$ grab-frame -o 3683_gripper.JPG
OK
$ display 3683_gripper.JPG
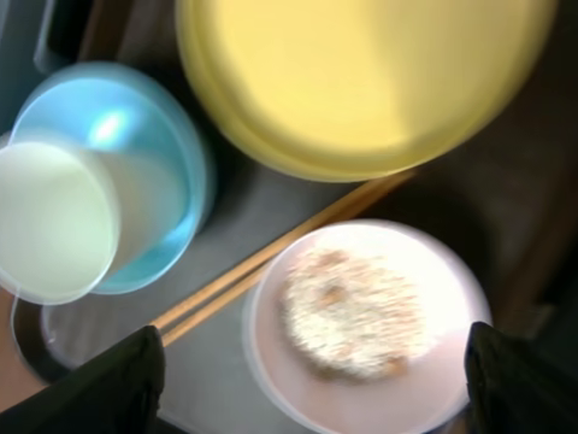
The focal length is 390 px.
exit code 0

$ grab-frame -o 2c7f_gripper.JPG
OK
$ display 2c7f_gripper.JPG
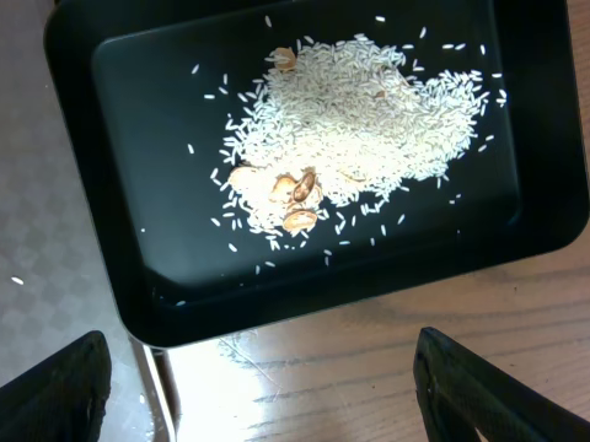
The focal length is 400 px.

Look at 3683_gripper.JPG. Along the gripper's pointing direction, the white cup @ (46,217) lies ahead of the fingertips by 9.1 cm.
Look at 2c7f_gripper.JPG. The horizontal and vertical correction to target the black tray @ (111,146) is 8.6 cm to the left and 1.2 cm up.
